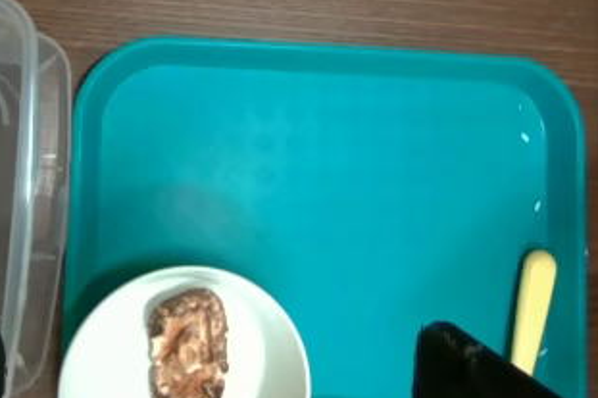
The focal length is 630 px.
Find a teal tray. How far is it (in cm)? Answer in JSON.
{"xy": [360, 174], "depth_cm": 36.3}
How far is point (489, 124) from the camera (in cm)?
37.9
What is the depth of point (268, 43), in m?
0.35
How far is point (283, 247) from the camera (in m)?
0.35
